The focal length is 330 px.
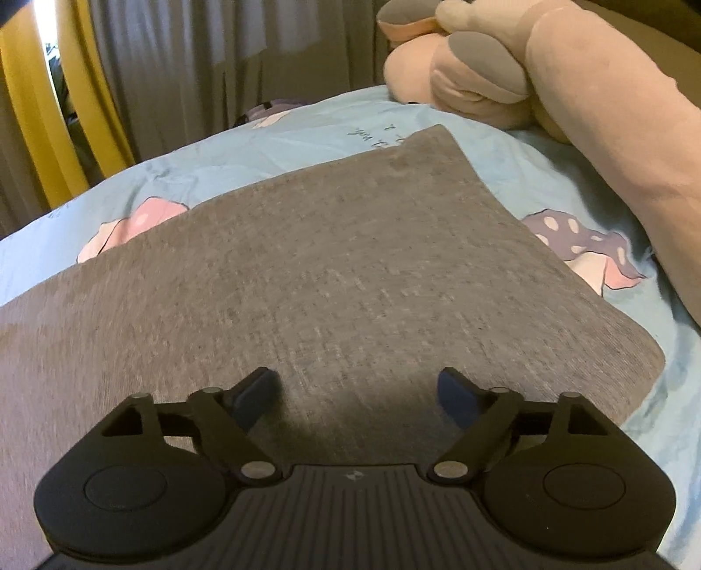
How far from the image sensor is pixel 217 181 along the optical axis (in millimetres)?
273

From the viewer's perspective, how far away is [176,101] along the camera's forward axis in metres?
0.797

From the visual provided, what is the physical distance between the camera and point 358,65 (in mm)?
999

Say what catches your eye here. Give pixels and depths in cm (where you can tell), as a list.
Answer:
- pink plush toy (548, 88): 21.8 cm
- grey-brown pants (333, 272)
- light blue bed sheet (504, 162): 28.2 cm

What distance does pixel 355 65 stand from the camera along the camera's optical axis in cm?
99.7

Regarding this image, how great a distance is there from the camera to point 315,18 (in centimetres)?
81.6

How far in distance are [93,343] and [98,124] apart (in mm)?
948

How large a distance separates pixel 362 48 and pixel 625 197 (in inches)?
45.22

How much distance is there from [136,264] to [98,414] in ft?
0.374

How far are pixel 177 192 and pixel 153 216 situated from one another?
1.53 inches

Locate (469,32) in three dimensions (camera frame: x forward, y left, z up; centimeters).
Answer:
(25.1, -12.3, 28.5)

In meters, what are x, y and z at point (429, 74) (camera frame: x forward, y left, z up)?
(0.324, -0.090, 0.269)

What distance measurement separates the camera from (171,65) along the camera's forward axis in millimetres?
703

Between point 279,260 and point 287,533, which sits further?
point 279,260

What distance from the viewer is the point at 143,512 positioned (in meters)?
0.038

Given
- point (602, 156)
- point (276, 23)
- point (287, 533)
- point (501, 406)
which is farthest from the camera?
point (276, 23)

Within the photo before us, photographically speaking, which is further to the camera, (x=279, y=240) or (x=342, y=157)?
(x=342, y=157)

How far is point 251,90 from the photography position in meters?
0.922
